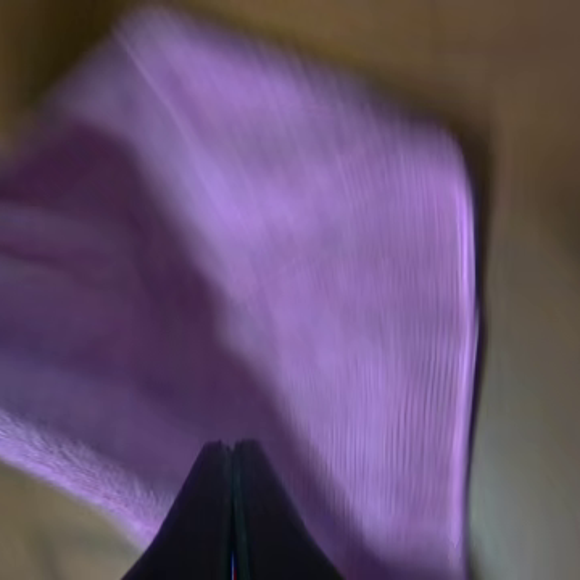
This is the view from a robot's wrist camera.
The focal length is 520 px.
How far in front of the tool tip does the cloth near [182, 282] sit along the gripper's pointing direction, ignoring sideways offset? Give it in mm.
Answer:
about 144 mm
left or right for the cloth near [182, 282]
Answer:
left
